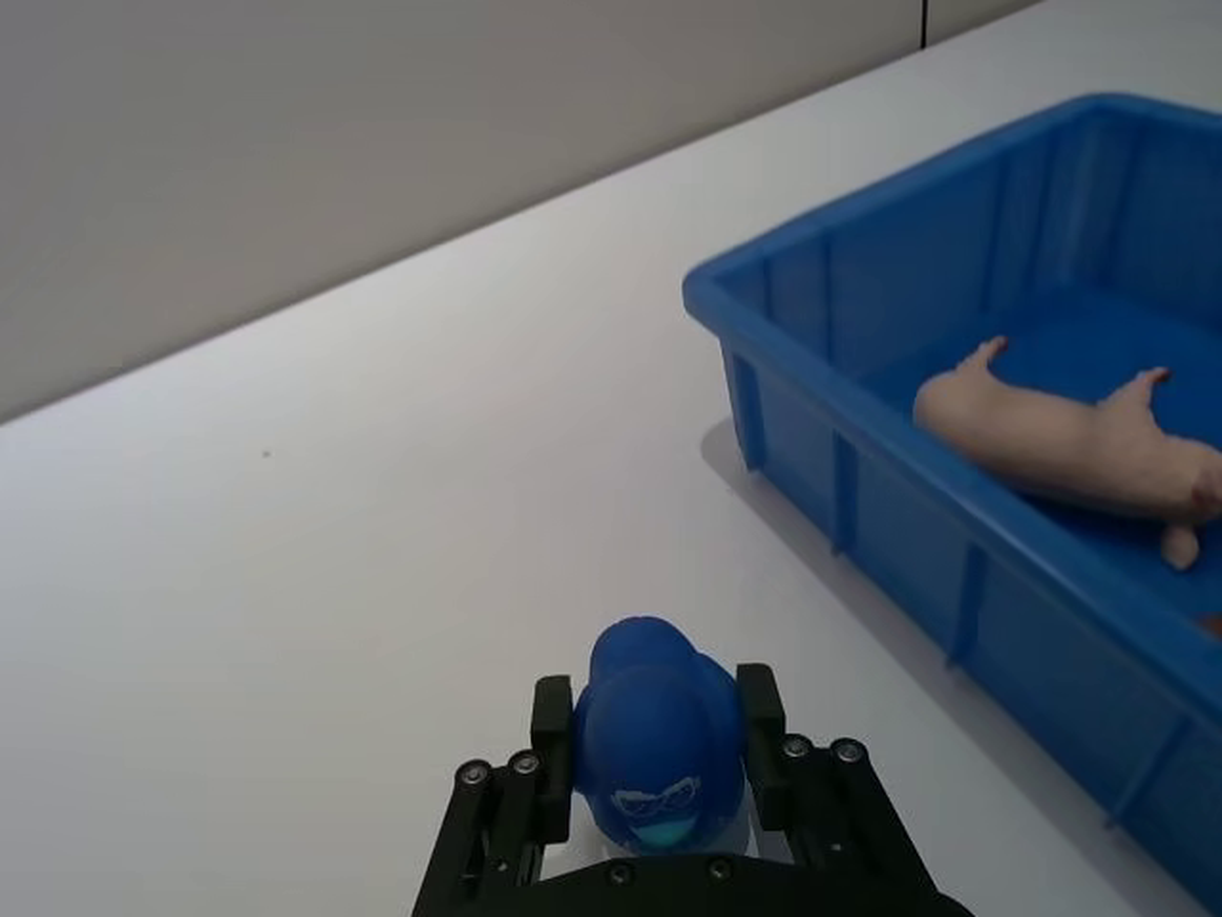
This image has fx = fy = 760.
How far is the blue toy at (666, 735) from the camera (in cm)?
15.6
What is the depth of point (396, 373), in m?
0.348
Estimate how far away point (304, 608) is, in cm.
25.2
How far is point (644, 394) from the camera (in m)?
0.303
